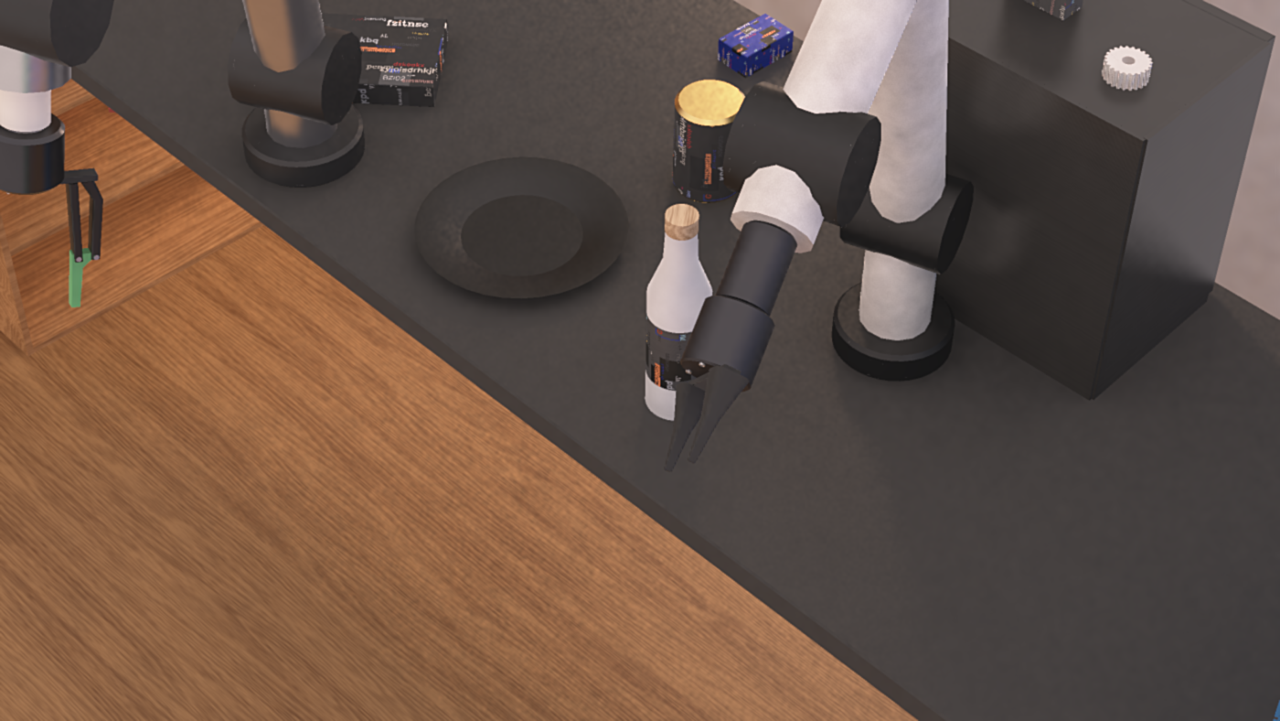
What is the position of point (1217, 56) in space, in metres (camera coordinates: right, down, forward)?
(0.519, -0.273, 2.086)

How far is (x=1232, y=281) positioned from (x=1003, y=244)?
2.449 feet

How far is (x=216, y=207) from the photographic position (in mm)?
3559

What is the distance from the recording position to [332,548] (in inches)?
121.44

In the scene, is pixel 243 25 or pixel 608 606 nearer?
pixel 243 25

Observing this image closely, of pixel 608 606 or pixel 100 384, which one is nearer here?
pixel 608 606

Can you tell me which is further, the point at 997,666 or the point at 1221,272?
the point at 1221,272

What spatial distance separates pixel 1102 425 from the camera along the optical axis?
2.20 m

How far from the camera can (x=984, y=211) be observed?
2.19 metres

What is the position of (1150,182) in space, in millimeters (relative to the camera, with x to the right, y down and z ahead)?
(451, -157, 2052)

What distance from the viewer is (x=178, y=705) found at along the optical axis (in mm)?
2898

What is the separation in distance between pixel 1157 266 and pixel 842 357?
0.31m

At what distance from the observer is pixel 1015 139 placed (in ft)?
6.92

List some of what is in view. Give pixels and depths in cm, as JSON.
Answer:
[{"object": "bottle", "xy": [673, 309], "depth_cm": 209.9}, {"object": "can", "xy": [703, 138], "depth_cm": 235.9}]

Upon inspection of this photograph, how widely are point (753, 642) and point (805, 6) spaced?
866 mm

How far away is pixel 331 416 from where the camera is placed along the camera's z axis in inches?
128.26

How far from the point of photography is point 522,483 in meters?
3.17

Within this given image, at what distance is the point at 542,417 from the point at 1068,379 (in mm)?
505
